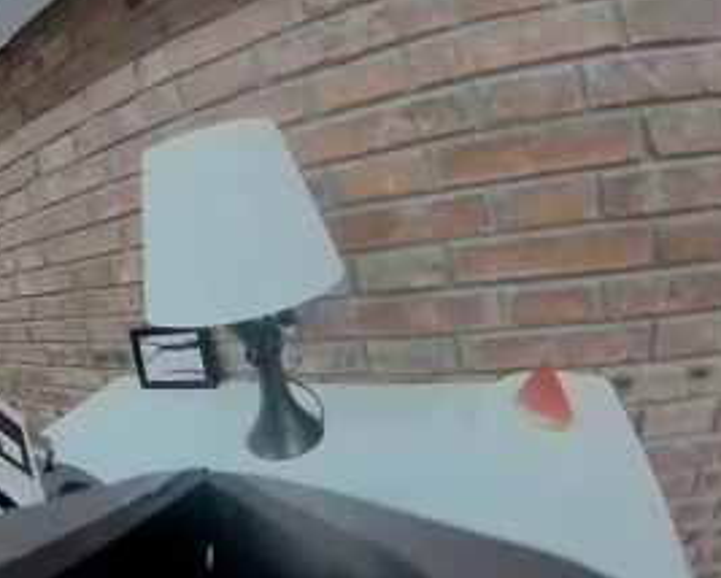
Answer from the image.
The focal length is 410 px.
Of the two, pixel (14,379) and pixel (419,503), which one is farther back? It's pixel (14,379).
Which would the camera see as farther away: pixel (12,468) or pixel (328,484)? Pixel (328,484), it's more distant.
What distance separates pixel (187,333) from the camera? Pixel (187,333) sits about 0.602 m away.
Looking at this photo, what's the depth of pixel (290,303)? It's roughly 0.341 m from the lens.
